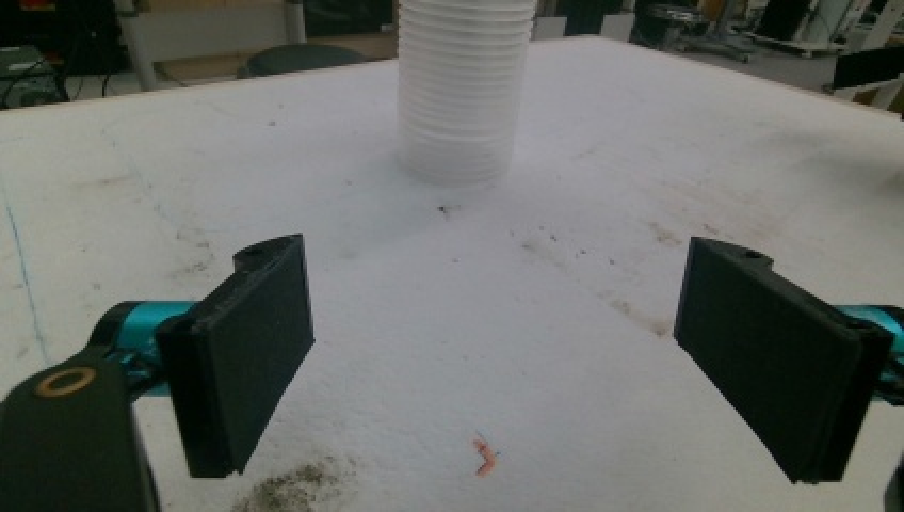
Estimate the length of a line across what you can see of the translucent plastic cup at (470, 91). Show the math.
Actual span ≈ 6.5 cm
Endpoints: (399, 91), (519, 91)
Apparent span = 519 - 399 = 120 px
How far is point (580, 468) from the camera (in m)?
0.133
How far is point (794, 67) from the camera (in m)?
3.335
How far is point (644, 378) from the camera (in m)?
0.163
